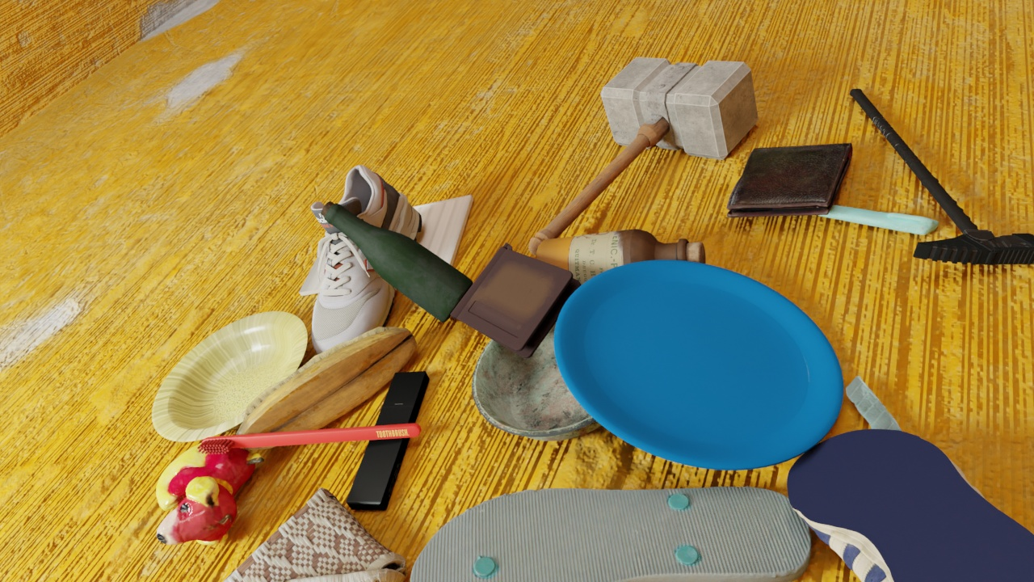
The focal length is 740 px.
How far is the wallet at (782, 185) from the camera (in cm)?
74.4
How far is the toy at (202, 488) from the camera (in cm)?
69.6
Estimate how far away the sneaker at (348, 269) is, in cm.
84.0
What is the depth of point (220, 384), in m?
0.796
